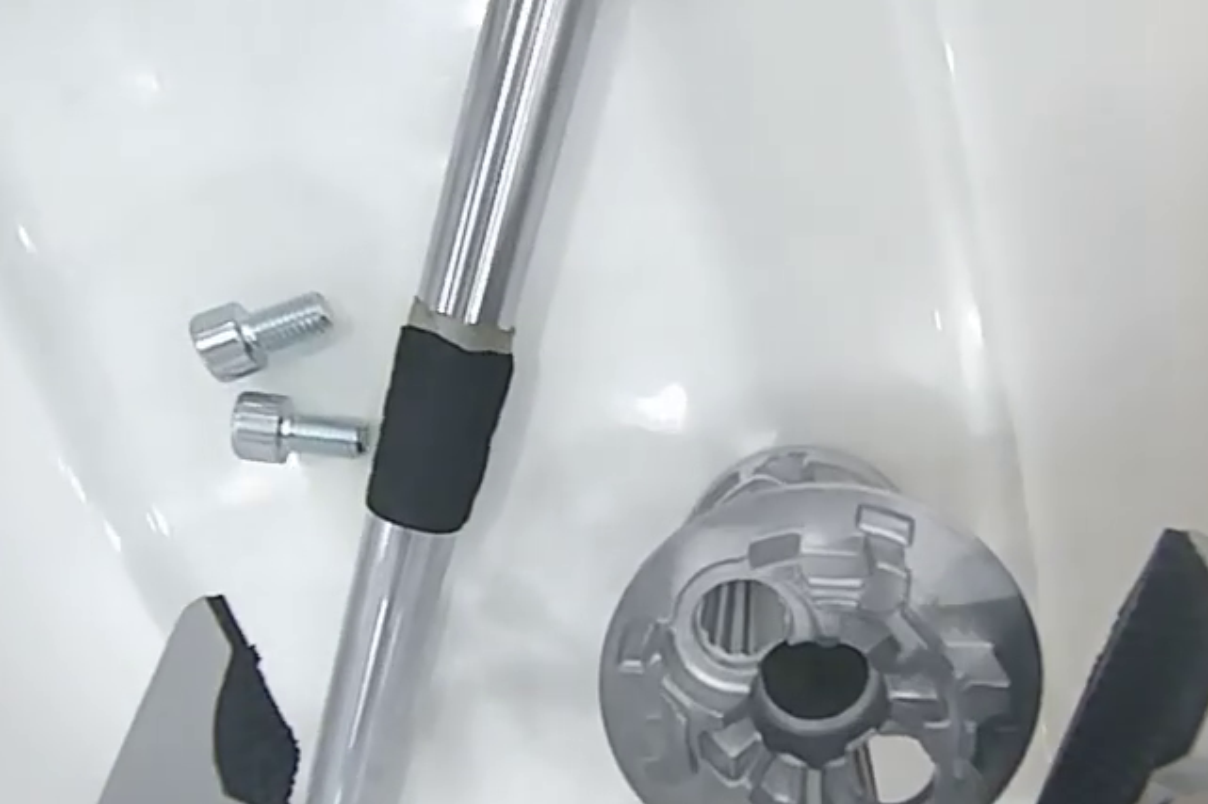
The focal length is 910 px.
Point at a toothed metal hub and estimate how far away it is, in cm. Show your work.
Location: (816, 669)
Edge pixels: (646, 563), (994, 800)
Apparent size = √((994 - 646)² + (800 - 563)²) = 421 px
True size ≈ 5.5 cm
Distance from the camera = focal length × true size / apparent size = 910 × 5.5 / 421 = 11.9 cm
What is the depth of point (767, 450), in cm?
16.5
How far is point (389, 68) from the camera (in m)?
0.15
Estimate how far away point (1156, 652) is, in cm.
9.4
